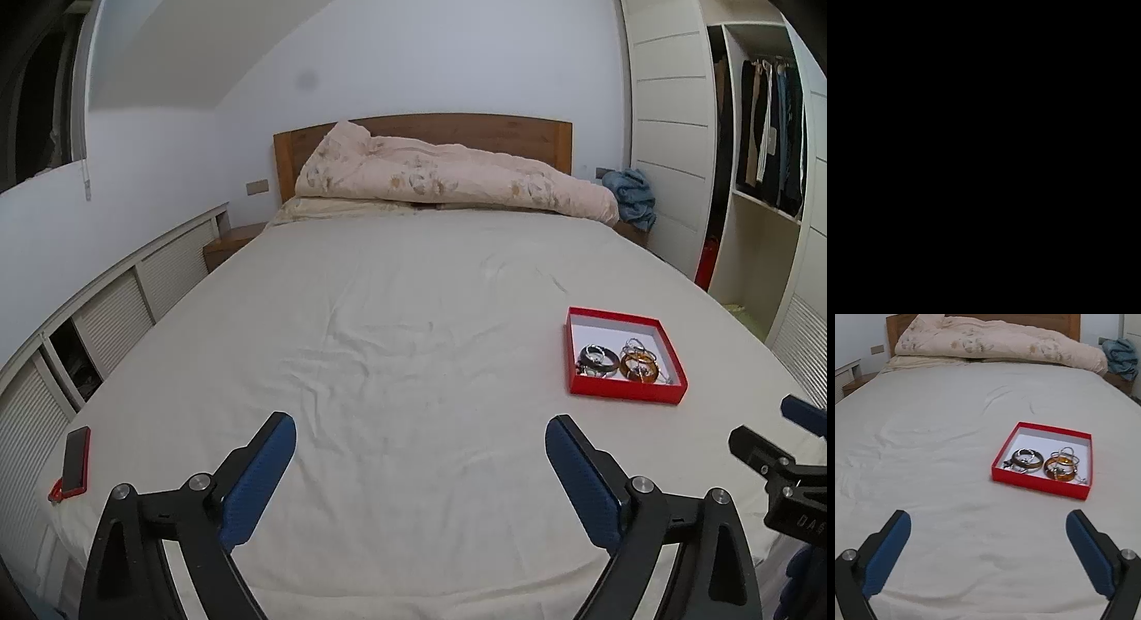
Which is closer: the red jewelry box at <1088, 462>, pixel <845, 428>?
the red jewelry box at <1088, 462>
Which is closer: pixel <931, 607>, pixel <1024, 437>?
pixel <931, 607>
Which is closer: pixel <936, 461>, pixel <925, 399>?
pixel <936, 461>
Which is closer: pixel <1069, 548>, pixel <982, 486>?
pixel <1069, 548>
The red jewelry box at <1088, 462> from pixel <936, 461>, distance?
about 0.357 metres
